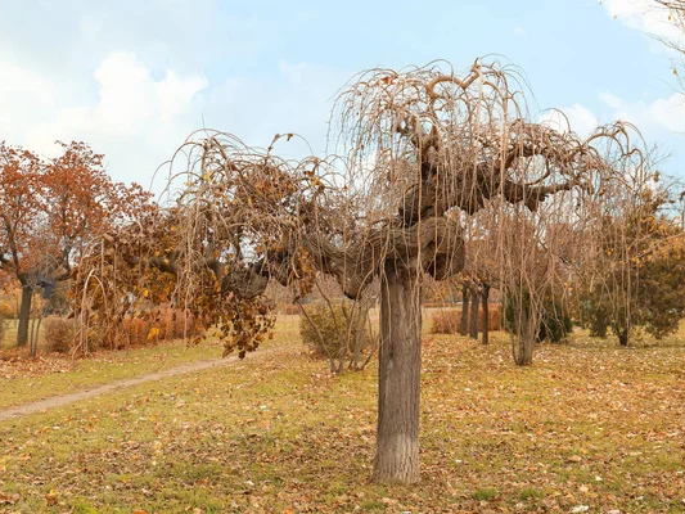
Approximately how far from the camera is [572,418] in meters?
9.23

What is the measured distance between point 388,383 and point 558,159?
2.58 m

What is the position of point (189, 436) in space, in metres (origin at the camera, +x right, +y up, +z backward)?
(-2.00, -2.35, -8.26)

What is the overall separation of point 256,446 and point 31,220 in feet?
49.8

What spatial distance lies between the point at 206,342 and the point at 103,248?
18.6 meters

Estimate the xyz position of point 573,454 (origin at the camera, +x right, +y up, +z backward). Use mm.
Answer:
(2666, -2273, -7168)

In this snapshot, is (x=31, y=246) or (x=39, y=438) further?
(x=31, y=246)

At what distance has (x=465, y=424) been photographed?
29.1 feet

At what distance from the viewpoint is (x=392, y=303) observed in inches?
234

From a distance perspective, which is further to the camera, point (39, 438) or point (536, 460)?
point (39, 438)

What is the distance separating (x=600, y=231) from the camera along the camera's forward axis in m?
5.27

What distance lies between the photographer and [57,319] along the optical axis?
20041 millimetres

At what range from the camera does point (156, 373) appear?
16.5 metres

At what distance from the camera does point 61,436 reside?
8.39m

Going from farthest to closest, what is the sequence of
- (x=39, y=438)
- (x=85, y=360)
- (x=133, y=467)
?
1. (x=85, y=360)
2. (x=39, y=438)
3. (x=133, y=467)

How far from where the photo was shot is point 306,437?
807 centimetres

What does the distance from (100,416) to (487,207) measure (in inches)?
297

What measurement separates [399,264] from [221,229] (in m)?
1.67

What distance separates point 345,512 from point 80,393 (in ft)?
31.4

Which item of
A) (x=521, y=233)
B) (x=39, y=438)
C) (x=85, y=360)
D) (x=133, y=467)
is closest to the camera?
(x=521, y=233)

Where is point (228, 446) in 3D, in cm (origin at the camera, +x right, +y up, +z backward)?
(-139, -230, -764)

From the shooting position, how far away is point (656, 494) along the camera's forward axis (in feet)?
18.6
